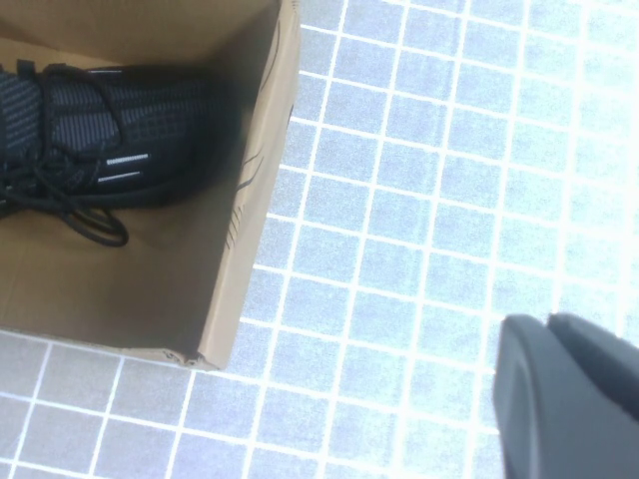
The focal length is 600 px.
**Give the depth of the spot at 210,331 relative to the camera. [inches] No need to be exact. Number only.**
11

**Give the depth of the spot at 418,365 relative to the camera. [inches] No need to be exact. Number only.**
16

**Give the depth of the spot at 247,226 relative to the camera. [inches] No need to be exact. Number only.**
13

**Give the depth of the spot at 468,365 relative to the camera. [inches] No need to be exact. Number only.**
16

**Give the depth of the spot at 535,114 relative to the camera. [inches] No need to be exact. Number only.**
19

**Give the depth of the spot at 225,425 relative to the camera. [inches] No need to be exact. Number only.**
16

